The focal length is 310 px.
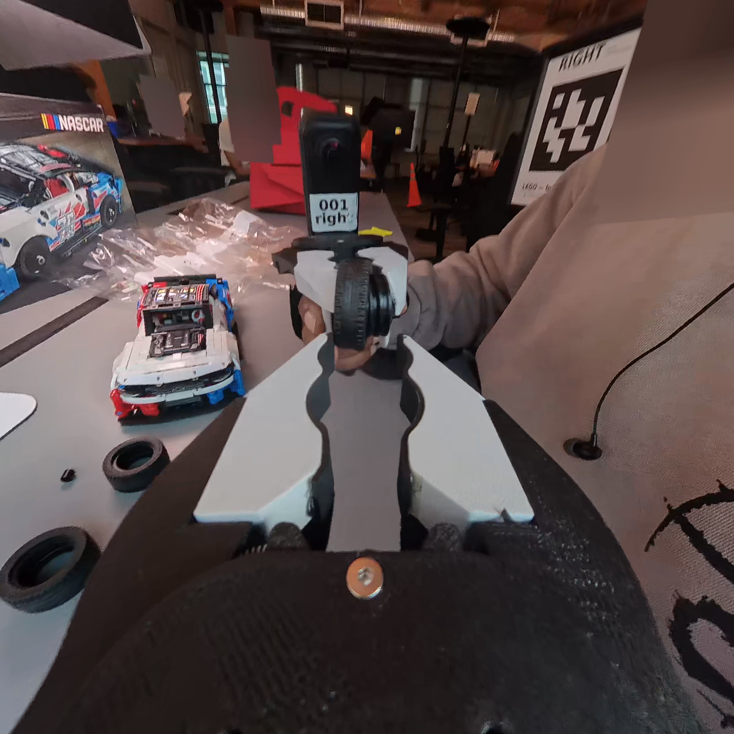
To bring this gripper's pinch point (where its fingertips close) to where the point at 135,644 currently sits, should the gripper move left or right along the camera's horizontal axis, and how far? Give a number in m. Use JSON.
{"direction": "left", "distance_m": 0.032}

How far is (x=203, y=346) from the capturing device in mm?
349

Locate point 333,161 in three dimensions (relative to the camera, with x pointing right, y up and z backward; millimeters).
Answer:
(-25, 154, -230)

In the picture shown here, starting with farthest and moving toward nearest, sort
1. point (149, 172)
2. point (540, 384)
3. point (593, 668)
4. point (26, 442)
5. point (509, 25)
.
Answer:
point (509, 25) → point (149, 172) → point (26, 442) → point (540, 384) → point (593, 668)

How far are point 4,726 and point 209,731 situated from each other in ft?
0.78

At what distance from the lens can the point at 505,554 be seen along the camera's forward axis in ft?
0.19

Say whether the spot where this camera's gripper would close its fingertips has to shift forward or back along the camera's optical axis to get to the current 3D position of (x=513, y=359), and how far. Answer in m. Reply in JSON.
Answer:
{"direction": "forward", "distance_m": 0.141}

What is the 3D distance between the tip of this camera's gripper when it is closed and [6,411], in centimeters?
39.5

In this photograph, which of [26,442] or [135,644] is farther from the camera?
[26,442]

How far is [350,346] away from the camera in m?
0.14

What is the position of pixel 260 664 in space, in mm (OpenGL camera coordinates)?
(-14, -40, -41)

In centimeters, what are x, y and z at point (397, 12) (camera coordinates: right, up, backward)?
(46.9, 546.2, -474.9)

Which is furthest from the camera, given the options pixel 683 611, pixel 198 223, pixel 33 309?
pixel 198 223

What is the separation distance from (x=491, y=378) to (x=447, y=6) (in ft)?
23.10

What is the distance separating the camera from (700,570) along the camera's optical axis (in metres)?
0.14

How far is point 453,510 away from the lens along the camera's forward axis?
2.56 inches

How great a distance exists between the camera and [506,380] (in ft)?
0.97

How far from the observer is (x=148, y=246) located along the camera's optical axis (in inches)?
21.35

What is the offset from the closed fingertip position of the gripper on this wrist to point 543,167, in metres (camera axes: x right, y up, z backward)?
(0.393, 0.430, -0.533)

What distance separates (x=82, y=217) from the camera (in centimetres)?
51.9

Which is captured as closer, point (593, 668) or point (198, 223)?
point (593, 668)

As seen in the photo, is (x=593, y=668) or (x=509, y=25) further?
(x=509, y=25)

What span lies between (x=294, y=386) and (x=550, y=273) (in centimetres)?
27.7

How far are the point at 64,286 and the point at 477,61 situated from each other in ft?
22.38

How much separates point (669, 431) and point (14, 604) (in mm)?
378

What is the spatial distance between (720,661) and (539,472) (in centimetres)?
16.8

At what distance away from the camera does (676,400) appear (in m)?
0.17
